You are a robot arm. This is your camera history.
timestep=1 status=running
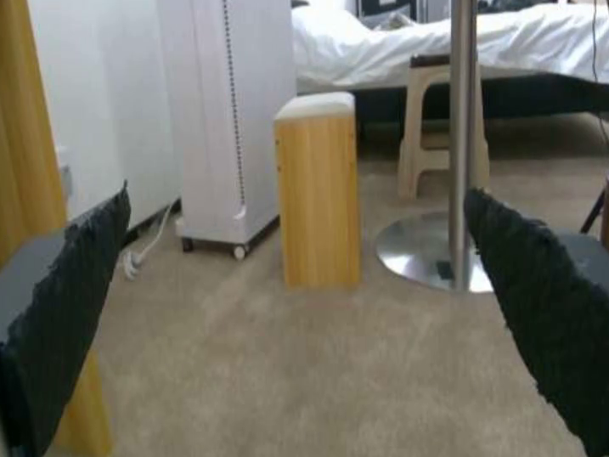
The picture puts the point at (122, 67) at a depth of 161 centimeters.
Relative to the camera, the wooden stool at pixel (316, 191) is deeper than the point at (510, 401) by 37 centimeters.
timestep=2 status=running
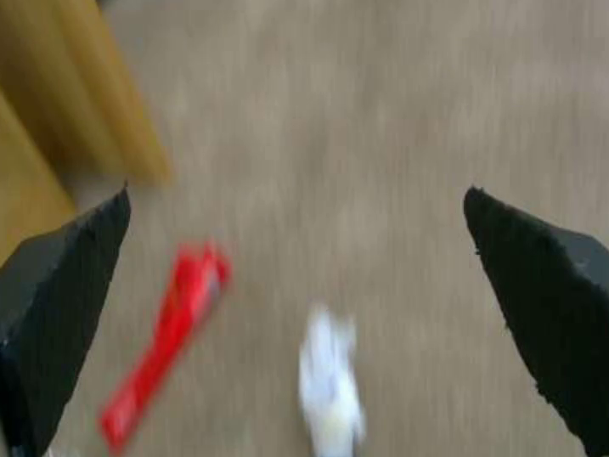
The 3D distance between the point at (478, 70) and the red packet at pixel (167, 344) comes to 55 centimeters.
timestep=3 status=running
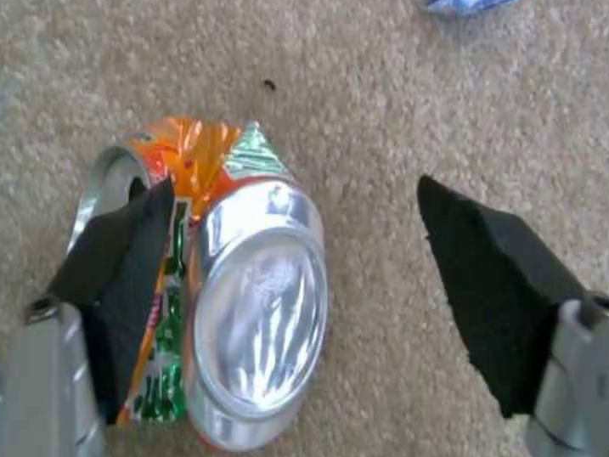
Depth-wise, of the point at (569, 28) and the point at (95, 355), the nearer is the point at (95, 355).
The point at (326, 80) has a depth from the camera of 18 centimeters.
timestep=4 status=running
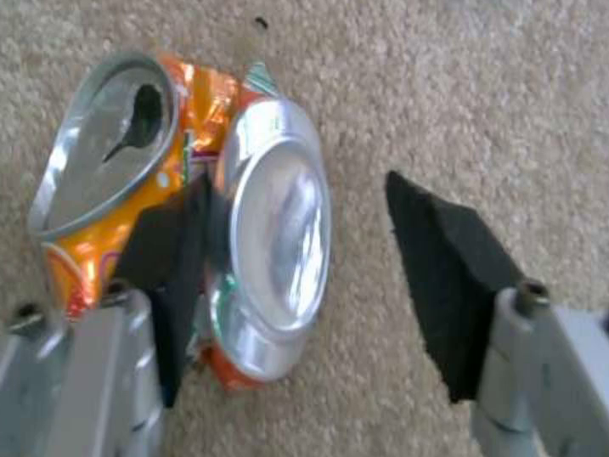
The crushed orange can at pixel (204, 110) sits 12 centimeters from the camera.
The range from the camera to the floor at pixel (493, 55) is 19 centimeters.
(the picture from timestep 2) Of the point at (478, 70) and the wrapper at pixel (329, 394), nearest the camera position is the wrapper at pixel (329, 394).
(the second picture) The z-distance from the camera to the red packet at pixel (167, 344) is 51 centimeters.
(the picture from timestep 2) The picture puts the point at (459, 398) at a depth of 43 centimeters.
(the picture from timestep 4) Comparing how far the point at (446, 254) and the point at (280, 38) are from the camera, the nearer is the point at (446, 254).
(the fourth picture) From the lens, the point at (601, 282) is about 18 centimeters away.
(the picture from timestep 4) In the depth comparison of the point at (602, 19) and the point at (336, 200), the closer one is the point at (336, 200).
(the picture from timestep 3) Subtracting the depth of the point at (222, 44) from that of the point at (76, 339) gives -9 centimeters.
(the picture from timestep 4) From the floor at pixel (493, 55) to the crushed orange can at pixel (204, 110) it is 13 centimeters.
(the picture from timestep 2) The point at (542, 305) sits 10 centimeters from the camera.
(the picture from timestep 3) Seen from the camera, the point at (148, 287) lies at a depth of 11 centimeters.
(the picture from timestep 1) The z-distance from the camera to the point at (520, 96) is 208 centimeters.
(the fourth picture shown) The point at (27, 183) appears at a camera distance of 13 centimeters.
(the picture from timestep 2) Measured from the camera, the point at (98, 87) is 62 centimeters away.
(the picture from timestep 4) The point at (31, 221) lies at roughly 11 centimeters from the camera.
